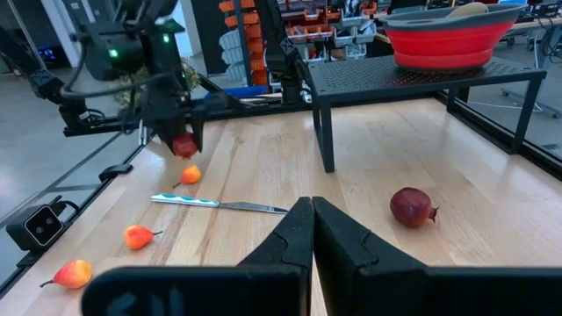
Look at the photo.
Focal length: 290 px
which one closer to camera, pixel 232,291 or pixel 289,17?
Pixel 232,291 is the nearer one.

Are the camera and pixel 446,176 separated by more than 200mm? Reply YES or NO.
YES

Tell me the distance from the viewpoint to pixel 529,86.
I'd say 405mm.

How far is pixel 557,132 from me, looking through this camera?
Maybe 2186mm.

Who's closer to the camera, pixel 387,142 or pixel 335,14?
It looks like pixel 387,142 is nearer.

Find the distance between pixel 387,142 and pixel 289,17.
Close to 2081mm.

